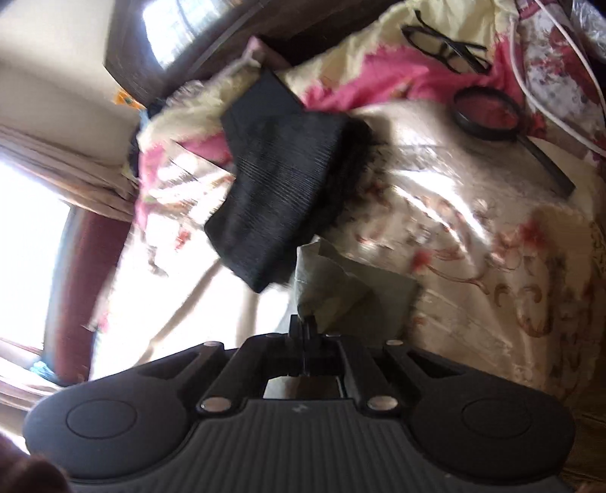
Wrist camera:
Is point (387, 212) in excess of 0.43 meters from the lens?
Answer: nope
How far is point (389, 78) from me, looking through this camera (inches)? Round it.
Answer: 9 inches
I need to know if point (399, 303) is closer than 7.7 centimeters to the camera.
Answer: nope
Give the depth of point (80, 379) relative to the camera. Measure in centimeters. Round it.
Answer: 173 centimeters
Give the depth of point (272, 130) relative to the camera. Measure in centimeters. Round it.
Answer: 39 centimeters
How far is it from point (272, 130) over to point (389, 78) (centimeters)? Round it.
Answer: 20 centimeters
